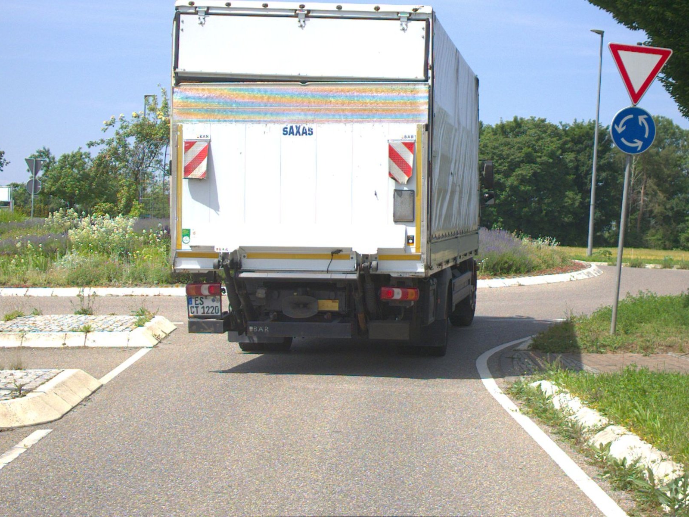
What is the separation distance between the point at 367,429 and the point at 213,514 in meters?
3.18

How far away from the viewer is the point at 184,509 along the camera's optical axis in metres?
7.83

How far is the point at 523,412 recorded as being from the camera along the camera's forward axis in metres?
12.0

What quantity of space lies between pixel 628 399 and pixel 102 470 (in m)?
4.29

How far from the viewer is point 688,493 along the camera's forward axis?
7264mm

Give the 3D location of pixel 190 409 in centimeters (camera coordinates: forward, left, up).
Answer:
(1206, 126, -122)

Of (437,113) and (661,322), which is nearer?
(437,113)

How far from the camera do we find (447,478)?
884cm

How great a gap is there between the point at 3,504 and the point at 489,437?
3.84m

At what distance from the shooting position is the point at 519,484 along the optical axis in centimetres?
860

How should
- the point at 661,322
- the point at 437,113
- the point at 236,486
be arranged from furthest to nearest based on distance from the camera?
the point at 661,322 > the point at 437,113 > the point at 236,486

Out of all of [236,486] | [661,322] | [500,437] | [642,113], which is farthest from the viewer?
[661,322]

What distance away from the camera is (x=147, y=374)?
14642 mm

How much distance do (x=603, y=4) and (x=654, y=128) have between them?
263cm

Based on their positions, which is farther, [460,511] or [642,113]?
[642,113]

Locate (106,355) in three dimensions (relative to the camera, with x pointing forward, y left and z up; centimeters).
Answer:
(1655, 266, -108)

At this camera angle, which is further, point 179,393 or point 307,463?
point 179,393

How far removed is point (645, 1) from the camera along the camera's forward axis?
62.1 feet

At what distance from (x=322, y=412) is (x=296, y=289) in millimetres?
3961

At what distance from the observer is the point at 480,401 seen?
12.7m

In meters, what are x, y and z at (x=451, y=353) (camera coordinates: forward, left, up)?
(16.52, -1.21, -1.05)

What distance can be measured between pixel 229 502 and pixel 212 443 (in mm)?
2159

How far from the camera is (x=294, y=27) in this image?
1404 centimetres
